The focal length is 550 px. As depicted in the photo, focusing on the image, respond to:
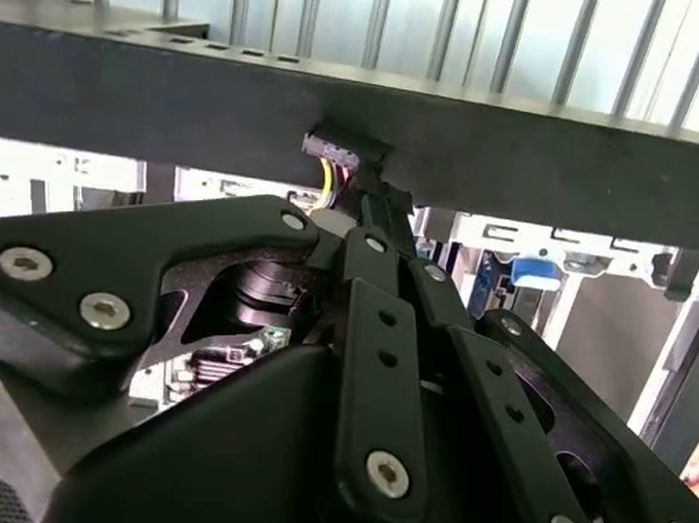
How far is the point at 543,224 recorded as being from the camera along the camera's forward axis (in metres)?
0.183

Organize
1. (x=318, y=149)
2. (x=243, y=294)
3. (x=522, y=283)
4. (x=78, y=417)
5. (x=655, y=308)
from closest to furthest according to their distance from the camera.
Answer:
1. (x=78, y=417)
2. (x=243, y=294)
3. (x=318, y=149)
4. (x=522, y=283)
5. (x=655, y=308)

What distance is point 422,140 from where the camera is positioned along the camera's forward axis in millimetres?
170

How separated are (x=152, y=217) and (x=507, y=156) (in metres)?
0.119

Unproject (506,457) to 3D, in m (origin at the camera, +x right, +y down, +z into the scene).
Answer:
(0.022, 0.027, 0.076)

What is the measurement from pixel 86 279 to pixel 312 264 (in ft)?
0.166

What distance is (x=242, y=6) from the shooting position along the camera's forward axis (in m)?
0.309

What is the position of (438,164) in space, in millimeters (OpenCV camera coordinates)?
(28, -31, 173)

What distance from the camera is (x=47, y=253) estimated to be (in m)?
0.073

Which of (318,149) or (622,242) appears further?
(622,242)

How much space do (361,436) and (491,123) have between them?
0.126 m

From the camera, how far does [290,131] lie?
16.8 centimetres

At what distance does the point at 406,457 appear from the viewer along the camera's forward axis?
68 millimetres

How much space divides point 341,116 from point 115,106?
2.72 inches

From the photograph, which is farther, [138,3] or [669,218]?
[138,3]

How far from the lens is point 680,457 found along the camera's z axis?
225mm

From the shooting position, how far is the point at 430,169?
17.4 centimetres

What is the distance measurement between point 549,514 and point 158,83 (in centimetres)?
14.9

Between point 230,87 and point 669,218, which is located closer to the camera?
point 230,87

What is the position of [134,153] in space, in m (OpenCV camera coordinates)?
(-0.068, -0.034, 0.170)

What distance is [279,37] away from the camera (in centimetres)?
31.7

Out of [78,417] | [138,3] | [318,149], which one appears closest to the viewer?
[78,417]

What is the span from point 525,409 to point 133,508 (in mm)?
60
